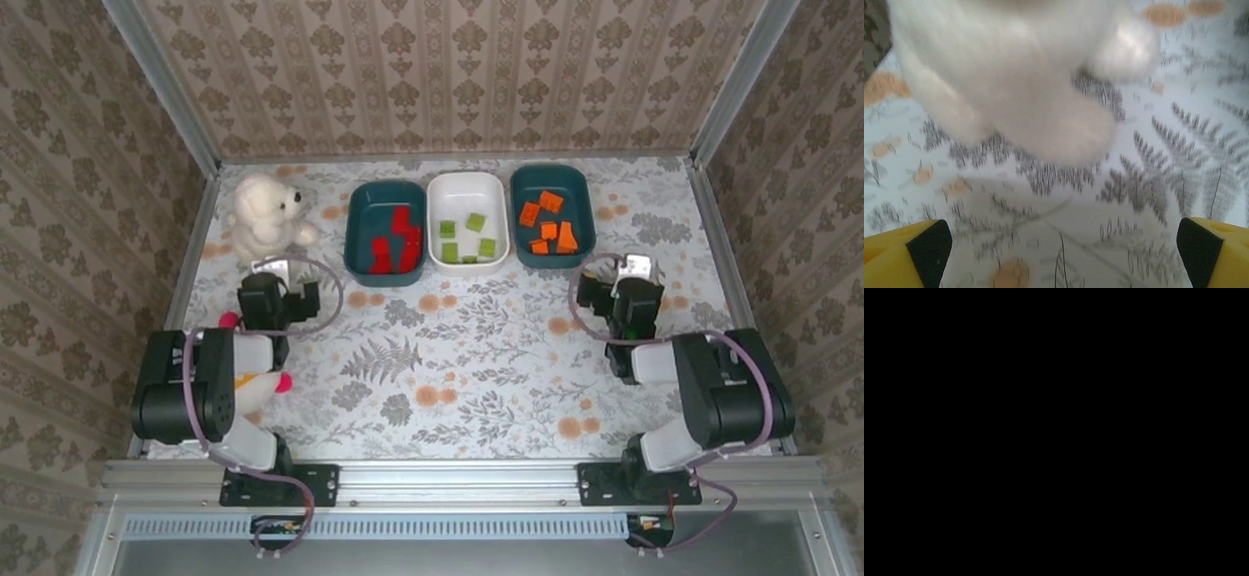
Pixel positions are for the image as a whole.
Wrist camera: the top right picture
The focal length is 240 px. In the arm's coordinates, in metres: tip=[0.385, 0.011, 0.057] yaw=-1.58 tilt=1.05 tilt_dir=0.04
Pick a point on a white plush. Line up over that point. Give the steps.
White plush: pixel (1021, 78)
Going straight down, the gripper lands at: (1070, 248)
Offset right in the image ≈ -0.013 m
Offset up in the image ≈ 0.054 m
Image right, in the arm's axes = (cos(yaw), sin(yaw)) = (cos(-1.58), sin(-1.58)) = (-0.009, -1.000)
Image up, in the arm's axes = (-sin(yaw), cos(yaw)) = (1.000, -0.009)
Move = offset right · image right + offset up · image up = -0.013 · (-0.009, -1.000) + 0.054 · (1.000, -0.009) = (0.054, 0.013) m
Target = tip + move = (0.385, 0.011) + (0.054, 0.013) = (0.439, 0.024) m
Distance to move = √(0.054² + 0.013²) = 0.056 m
Lined up before moving (within 0.02 m)? 0.056 ≥ 0.02, so no
